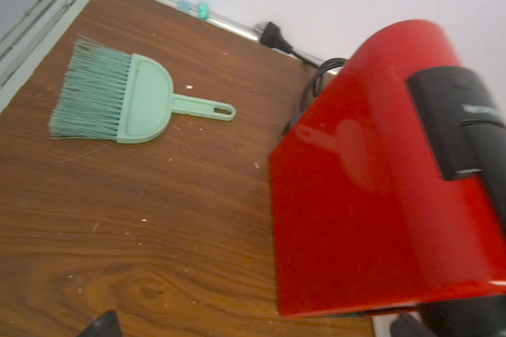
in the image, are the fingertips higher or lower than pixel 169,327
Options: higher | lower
higher
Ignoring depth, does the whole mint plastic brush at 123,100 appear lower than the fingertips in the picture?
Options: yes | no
no
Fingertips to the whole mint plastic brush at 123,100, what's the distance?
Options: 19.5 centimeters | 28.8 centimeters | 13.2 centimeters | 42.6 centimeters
28.8 centimeters
